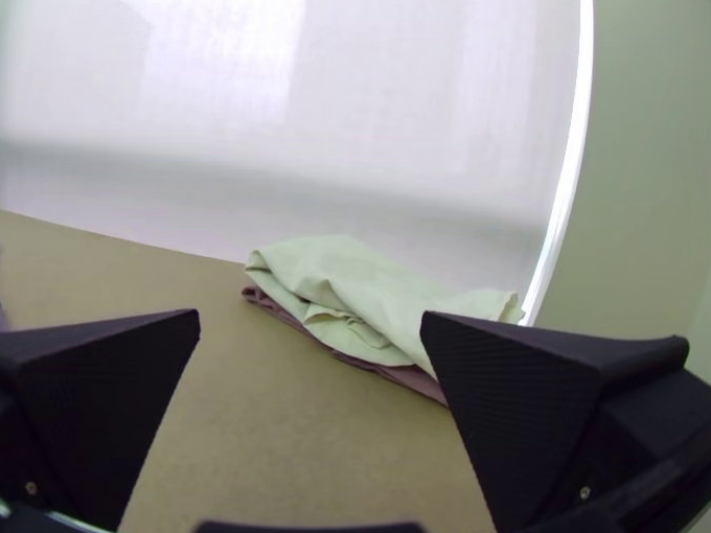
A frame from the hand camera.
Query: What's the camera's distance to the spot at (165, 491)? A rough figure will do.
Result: 17 cm
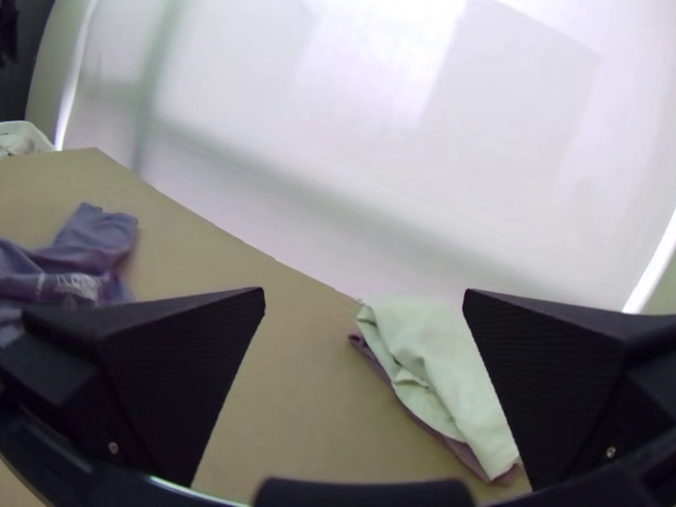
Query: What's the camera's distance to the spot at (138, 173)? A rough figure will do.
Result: 77 cm
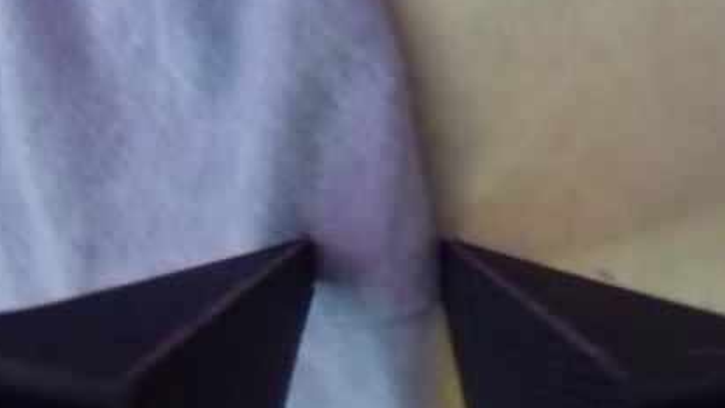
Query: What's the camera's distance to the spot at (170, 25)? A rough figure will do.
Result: 11 cm
